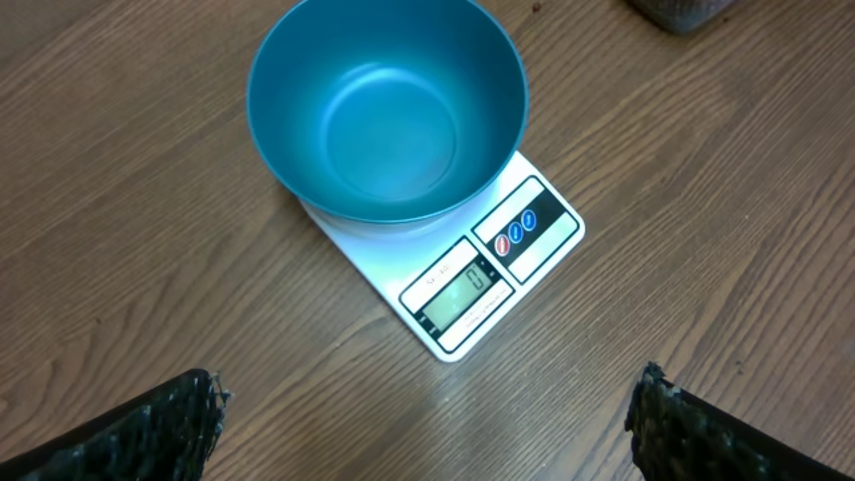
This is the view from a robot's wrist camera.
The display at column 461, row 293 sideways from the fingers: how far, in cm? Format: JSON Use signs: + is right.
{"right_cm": 2.3}

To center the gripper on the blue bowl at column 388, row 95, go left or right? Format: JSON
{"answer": "left"}

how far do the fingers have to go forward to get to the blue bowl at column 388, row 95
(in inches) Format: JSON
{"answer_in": 10.5}

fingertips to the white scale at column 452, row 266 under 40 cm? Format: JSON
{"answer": true}

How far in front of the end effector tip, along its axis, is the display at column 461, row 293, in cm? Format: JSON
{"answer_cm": 19.2}

